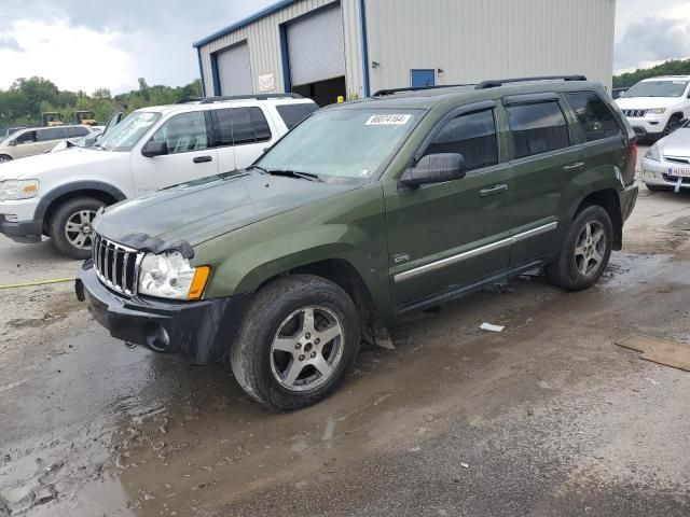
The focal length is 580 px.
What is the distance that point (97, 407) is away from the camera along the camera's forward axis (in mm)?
3654

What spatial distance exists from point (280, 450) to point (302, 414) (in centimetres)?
36

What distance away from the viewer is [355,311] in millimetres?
3541

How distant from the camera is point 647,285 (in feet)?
17.5

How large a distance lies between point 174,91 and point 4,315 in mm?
66982

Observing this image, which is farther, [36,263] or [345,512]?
[36,263]

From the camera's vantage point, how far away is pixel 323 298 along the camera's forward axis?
132 inches

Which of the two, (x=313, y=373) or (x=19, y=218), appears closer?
(x=313, y=373)

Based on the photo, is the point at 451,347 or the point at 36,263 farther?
the point at 36,263

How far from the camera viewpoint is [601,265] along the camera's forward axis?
211 inches

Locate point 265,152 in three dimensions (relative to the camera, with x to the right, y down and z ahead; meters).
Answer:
(-0.67, -0.89, 4.86)

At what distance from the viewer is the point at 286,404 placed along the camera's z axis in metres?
3.36

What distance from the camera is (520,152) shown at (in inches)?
174

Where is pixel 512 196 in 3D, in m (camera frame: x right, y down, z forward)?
(1.26, -0.46, 4.33)

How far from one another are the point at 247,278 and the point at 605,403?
2175 millimetres

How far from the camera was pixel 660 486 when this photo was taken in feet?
8.61

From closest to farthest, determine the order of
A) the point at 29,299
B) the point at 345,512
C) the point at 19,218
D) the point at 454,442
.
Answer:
the point at 345,512, the point at 454,442, the point at 29,299, the point at 19,218

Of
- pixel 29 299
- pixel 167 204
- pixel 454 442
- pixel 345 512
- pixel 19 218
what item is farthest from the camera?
pixel 19 218

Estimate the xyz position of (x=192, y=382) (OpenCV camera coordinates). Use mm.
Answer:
(-1029, 840, 3896)

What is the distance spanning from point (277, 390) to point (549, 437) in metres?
1.49

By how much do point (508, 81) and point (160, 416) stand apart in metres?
3.66

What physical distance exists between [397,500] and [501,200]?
2414 millimetres

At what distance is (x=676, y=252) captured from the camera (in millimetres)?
6379
